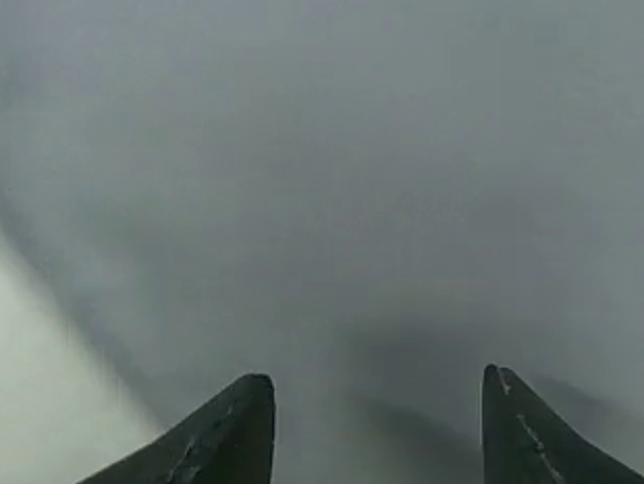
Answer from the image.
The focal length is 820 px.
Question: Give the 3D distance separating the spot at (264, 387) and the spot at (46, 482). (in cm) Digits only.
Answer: 11.5

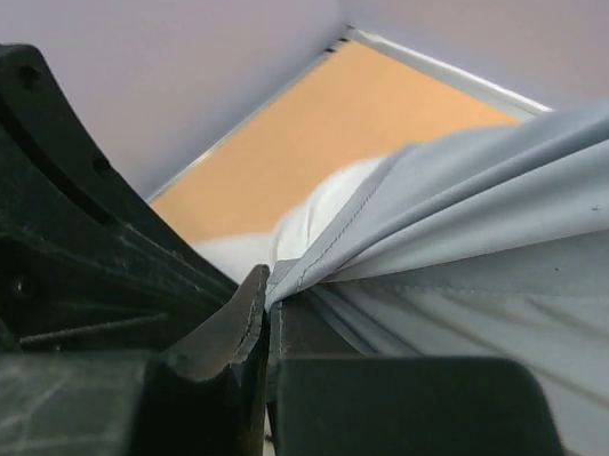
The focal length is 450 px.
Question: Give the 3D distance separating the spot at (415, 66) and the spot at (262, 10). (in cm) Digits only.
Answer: 23.1

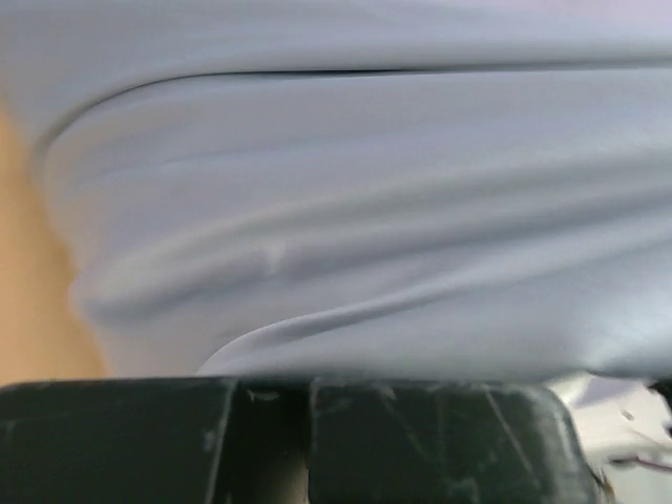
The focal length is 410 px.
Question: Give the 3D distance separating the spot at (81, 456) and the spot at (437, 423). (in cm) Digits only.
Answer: 2.7

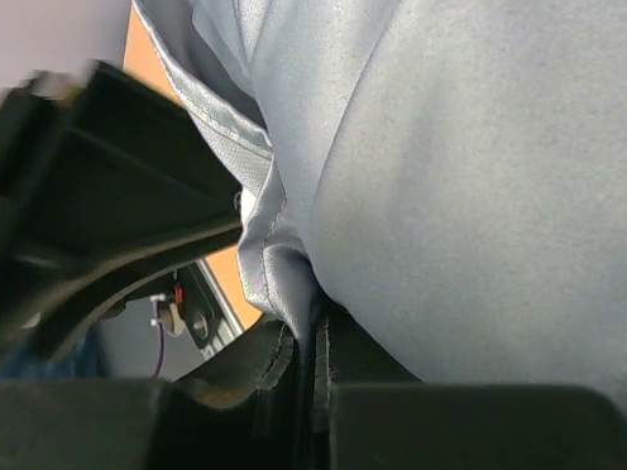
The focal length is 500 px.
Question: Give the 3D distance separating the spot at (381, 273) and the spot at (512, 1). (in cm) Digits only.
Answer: 5.2

